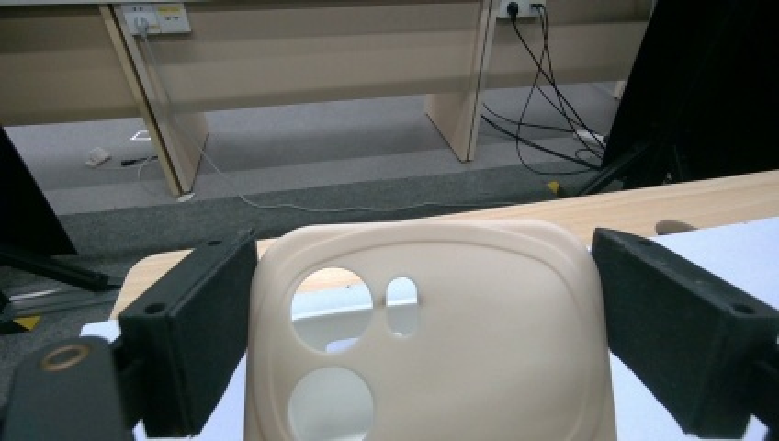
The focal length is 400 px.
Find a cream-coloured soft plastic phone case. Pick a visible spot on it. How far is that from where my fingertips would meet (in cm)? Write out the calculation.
Where the fingertips would meet: at (422, 247), depth ≈ 11.4 cm
Cream-coloured soft plastic phone case: at (496, 373), depth ≈ 8.6 cm
Ahead = object depth − fingertip depth = 8.6 − 11.4 = -2.8 cm
Right of the fingertips ≈ 1.4 cm
Down from the fingertips ≈ 2.6 cm
Total distance = √(ahead² + right² + down²) = √((-2.8)² + 1.4² + 2.6²) = 4.1 cm
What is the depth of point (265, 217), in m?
1.48
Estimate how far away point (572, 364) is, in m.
0.09
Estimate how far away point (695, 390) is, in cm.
6.7
